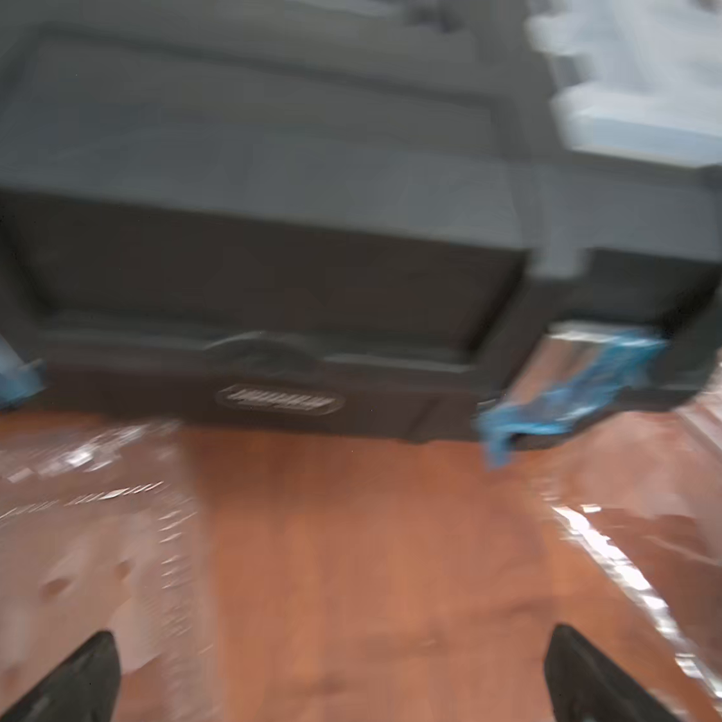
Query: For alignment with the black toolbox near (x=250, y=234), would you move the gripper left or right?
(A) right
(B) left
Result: B
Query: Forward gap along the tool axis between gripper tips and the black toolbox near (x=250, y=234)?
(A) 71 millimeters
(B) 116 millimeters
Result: A
